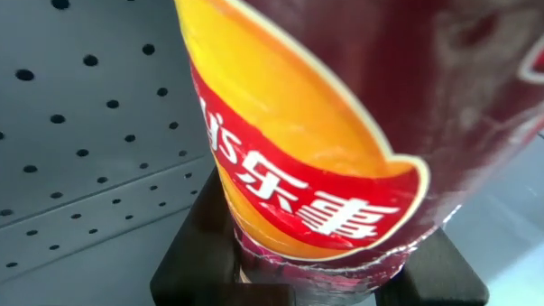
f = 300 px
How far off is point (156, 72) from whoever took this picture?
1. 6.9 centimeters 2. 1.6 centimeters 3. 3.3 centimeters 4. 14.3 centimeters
4. 14.3 centimeters
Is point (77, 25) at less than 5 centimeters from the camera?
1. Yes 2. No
2. No
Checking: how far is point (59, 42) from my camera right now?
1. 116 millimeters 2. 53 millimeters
1. 116 millimeters
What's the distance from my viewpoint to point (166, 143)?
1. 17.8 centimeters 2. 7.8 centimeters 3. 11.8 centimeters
1. 17.8 centimeters
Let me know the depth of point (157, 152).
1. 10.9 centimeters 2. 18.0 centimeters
2. 18.0 centimeters
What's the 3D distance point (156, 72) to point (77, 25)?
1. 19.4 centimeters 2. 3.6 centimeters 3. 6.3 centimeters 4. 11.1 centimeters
2. 3.6 centimeters
